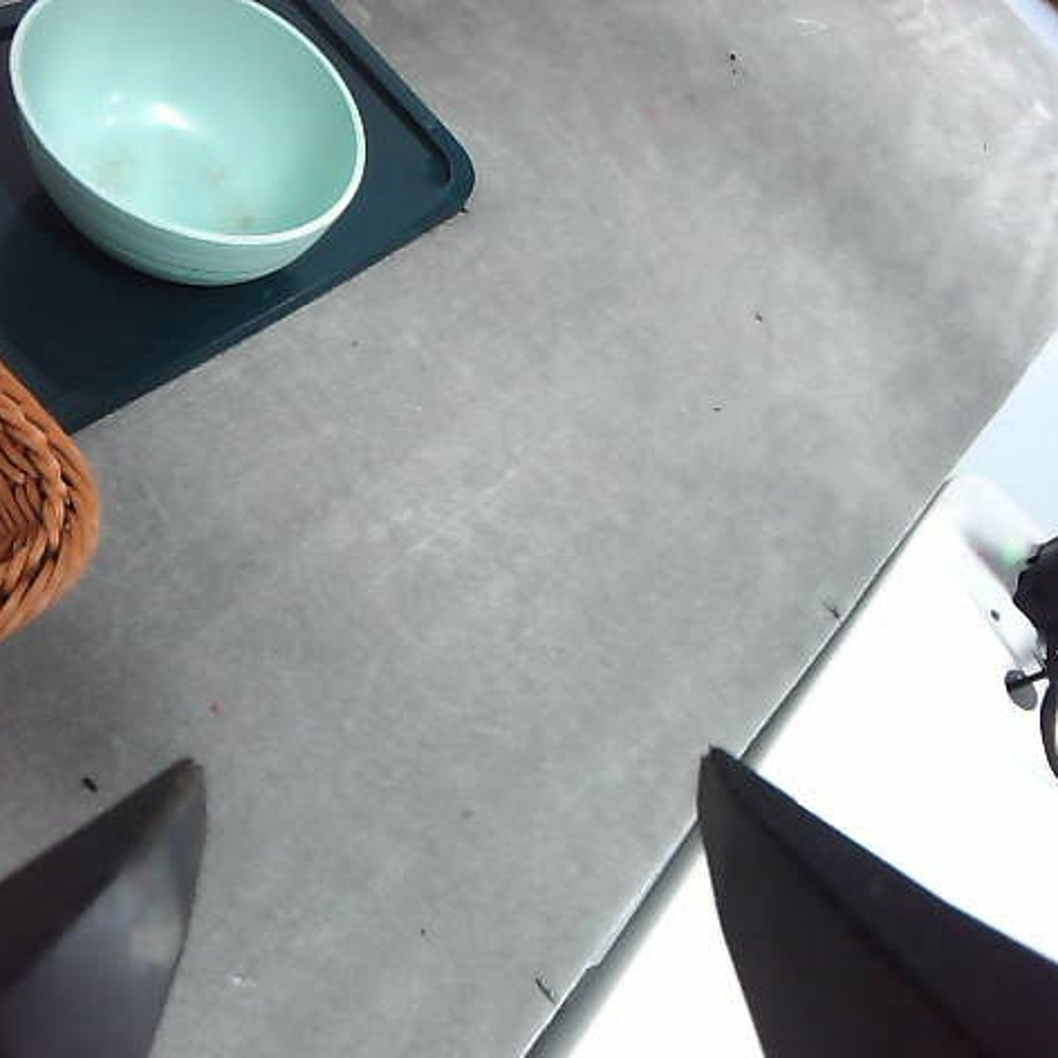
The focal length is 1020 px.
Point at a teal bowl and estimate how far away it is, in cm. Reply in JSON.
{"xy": [193, 133], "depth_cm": 41.3}
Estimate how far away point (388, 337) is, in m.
0.422
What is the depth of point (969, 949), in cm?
7.9
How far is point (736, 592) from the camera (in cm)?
44.0
